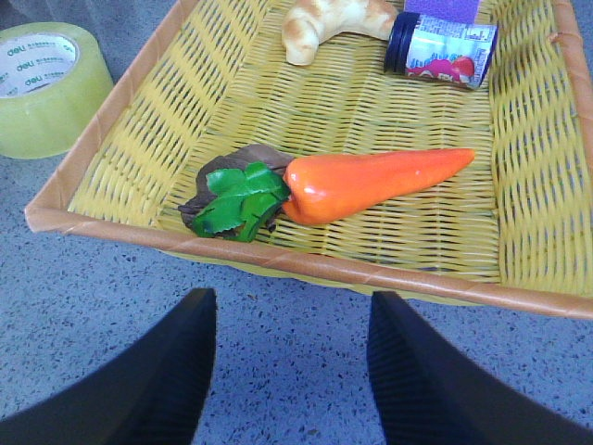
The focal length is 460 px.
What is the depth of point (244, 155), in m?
0.299
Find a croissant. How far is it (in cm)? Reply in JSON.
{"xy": [313, 20], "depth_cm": 38.7}
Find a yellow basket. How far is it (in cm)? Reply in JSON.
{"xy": [498, 235], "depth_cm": 28.6}
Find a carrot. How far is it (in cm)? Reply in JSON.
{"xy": [332, 187], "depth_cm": 26.6}
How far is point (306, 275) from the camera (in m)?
0.208
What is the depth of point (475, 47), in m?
0.346
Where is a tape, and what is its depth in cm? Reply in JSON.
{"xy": [56, 82], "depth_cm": 33.5}
